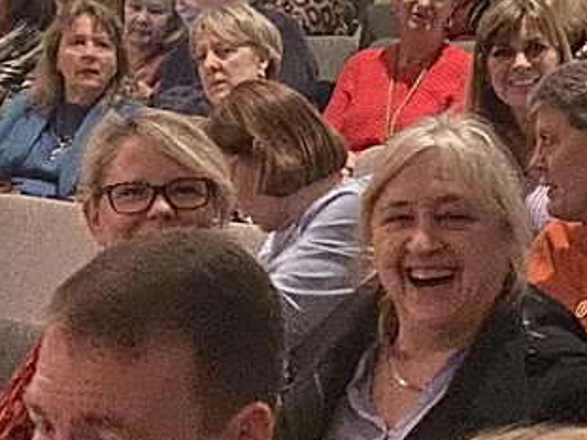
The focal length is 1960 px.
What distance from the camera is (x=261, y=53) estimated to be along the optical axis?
15.6ft

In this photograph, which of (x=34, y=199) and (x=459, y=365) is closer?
(x=459, y=365)

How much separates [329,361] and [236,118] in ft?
2.39

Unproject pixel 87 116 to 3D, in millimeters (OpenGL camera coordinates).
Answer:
(-514, 260, -4924)

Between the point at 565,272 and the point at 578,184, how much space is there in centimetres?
15

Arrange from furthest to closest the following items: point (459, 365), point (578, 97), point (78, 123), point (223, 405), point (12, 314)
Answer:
1. point (78, 123)
2. point (12, 314)
3. point (578, 97)
4. point (459, 365)
5. point (223, 405)

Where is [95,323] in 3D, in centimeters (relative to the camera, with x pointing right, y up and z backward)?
(-16, -9, -162)

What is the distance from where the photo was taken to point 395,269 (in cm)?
257

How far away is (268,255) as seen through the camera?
3.19m

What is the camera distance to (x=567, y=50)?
409 cm

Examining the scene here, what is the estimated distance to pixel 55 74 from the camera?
196 inches

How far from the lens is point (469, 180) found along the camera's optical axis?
2.59 metres

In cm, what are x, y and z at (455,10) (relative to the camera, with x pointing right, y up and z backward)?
(50, 65, -604)

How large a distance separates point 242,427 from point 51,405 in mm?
158

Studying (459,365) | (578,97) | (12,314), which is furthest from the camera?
(12,314)

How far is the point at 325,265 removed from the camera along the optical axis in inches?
122

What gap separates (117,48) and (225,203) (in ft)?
6.60

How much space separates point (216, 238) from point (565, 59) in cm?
247

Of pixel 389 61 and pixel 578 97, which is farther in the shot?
pixel 389 61

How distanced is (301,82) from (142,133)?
90.1 inches

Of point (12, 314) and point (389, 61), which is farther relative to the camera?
point (389, 61)

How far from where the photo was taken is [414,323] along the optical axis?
8.28ft

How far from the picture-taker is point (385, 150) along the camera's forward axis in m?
2.70
